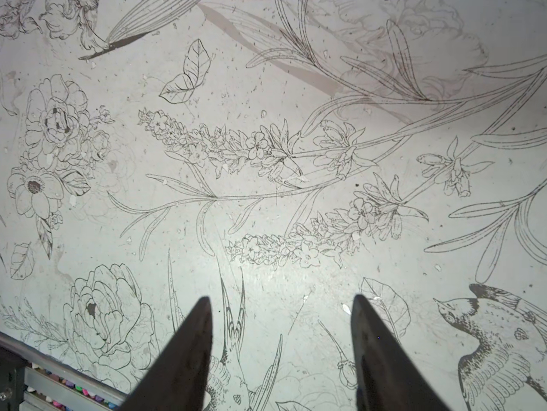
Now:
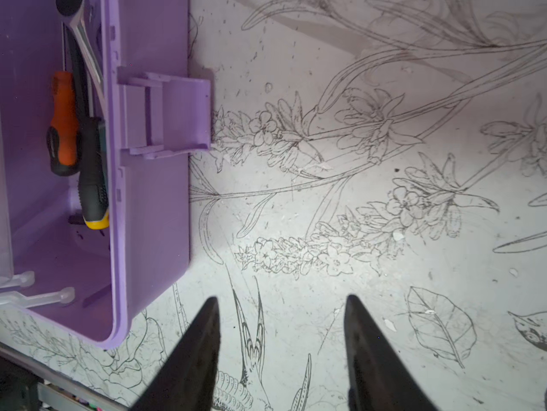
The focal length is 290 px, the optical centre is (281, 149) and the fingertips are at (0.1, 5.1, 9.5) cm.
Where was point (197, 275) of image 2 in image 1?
[190, 265]
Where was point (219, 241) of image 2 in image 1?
[212, 236]
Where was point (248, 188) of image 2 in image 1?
[240, 193]
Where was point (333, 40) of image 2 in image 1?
[315, 83]
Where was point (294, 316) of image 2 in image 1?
[271, 301]
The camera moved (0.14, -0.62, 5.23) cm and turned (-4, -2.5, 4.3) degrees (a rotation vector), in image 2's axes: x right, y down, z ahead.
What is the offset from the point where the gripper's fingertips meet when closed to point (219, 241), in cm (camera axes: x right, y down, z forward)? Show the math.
Same point in image 1: (212, 236)
Lens distortion: small
With the camera's turn undone = (212, 236) rotated by (4, 2.5, -4.3) degrees = (232, 218)
Disparity in y = 218 - 241 = -23 px
Pixels from centre = 218 - 149 = 69 px
Depth = (focal length × move down - pixels from centre × move ahead) / disparity = (290 × (-0.62) - 69 × 5.23) / (-23) = (-179.8 - 360.87) / (-23) = -540.67 / (-23) = 23.5 cm
Right of the camera ≈ -5.0 cm
Down from the camera ≈ 6.9 cm
Offset = (right, down, depth) - fingertips = (-5.0, 6.9, 23.5) - (0.1, 5.1, 9.5) = (-5.1, 1.8, 14.0) cm
Between the fingers? no
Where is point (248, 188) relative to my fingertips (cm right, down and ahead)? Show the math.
Same point in image 1: (240, 193)
Lens distortion: small, but non-square pixels can throw off triangulation
Depth by eye ≈ 21.2 cm
Right of the camera ≈ -2.4 cm
Down from the camera ≈ 2.7 cm
Offset = (right, down, depth) - fingertips = (-2.4, 2.7, 21.2) - (0.1, 5.1, 9.5) = (-2.5, -2.4, 11.7) cm
Between the fingers? no
